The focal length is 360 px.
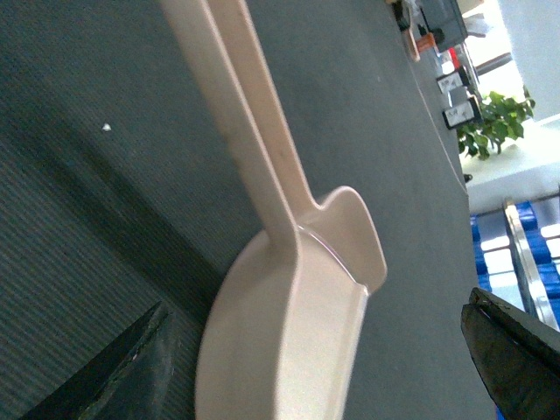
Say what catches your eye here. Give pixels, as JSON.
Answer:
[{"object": "tray", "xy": [289, 342]}]

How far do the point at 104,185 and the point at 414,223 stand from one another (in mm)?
549

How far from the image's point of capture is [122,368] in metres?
0.074

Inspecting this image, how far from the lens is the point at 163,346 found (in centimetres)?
9.2

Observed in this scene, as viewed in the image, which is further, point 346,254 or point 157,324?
point 346,254

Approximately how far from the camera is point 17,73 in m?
0.145

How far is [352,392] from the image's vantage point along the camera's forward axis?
296mm

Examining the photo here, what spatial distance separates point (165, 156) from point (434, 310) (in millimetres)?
515

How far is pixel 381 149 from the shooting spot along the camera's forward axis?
0.582m

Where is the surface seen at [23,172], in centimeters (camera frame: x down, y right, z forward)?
(-1.8, -10.6, 13.8)

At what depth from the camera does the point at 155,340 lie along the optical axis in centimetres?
8.7

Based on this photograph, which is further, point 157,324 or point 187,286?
point 187,286

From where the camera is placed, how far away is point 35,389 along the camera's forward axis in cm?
12.4

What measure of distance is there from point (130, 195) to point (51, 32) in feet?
0.265

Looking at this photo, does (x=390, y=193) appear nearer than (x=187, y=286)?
No

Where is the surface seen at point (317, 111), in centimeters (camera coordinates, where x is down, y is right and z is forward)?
(-12.1, 3.1, 39.9)

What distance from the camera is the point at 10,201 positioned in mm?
132
